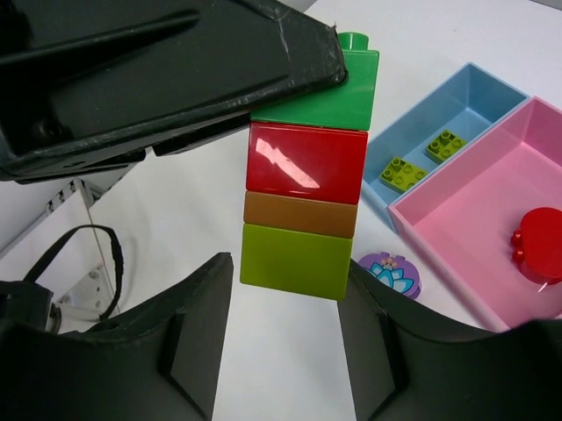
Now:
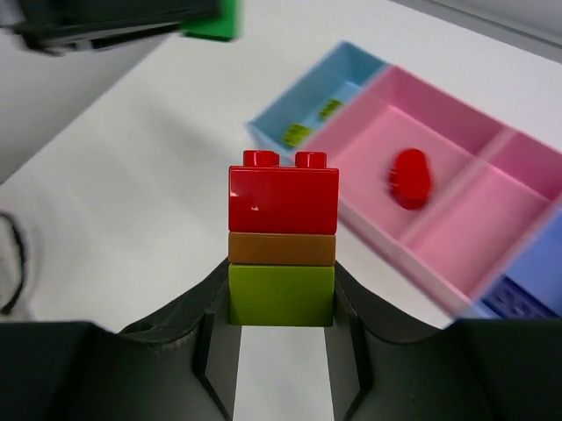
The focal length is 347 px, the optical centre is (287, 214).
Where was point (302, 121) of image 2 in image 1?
[405, 155]
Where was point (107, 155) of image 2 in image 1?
[198, 173]
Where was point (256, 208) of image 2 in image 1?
moved
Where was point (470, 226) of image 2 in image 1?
out of view
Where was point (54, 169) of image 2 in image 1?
[150, 182]
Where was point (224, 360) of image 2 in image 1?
on the gripper
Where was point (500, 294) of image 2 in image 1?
out of view
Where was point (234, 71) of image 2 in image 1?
hidden
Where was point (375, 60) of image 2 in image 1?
[510, 89]
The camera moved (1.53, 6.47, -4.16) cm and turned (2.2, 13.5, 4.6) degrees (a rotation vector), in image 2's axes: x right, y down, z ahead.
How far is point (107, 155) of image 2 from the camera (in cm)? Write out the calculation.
Match in image 1: (198, 173)
Lens distortion: small
With the camera's turn undone = (198, 173) rotated by (-2.2, -13.5, -4.6) degrees = (101, 195)
Disparity in y = 195 - 155 = 40 px
Pixels from centre = 195 - 214 = -19 px
Depth = (focal length · move down - pixels from centre · move ahead) / disparity = (347 · 6.47 - (-19) · (-4.16)) / 40 = (2245.09 - 79.04) / 40 = 2166.05 / 40 = 54.2 cm
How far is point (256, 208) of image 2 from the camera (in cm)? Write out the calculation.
Match in image 1: it moved, so can't triangulate
Depth ≈ 10.2 cm
